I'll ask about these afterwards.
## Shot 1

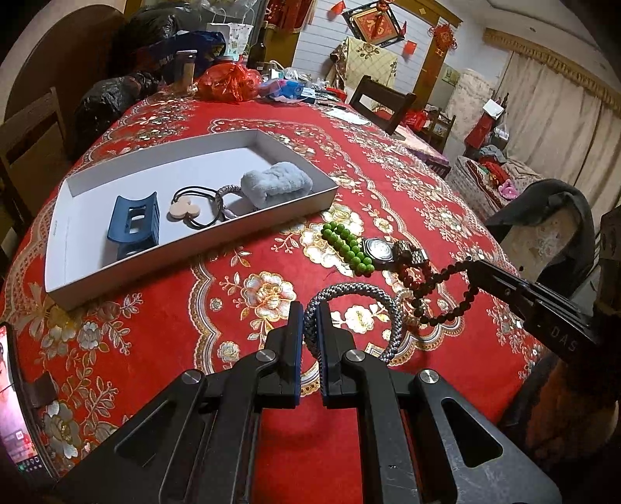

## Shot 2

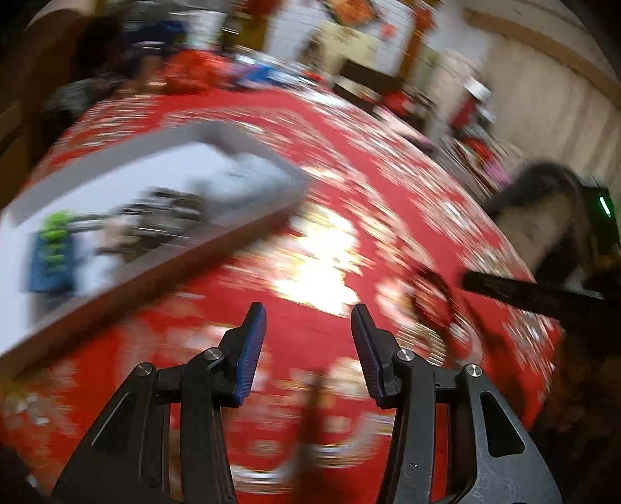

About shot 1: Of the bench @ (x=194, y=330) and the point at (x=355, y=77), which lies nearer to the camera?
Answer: The bench @ (x=194, y=330).
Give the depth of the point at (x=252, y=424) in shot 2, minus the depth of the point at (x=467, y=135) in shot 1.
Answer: -248.3 cm.
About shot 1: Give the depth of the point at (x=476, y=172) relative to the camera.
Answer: About 214.8 cm.
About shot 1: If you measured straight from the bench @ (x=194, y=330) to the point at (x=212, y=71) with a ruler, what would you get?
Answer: About 80.8 cm.
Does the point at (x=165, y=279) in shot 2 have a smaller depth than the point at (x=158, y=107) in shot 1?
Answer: Yep.
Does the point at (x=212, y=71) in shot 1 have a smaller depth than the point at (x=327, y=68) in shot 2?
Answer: Yep.
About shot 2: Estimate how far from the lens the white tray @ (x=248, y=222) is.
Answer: About 17.9 cm.
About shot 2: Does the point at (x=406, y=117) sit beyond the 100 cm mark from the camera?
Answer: Yep.
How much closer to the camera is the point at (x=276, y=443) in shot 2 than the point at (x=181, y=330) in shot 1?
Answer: 5.6 cm.
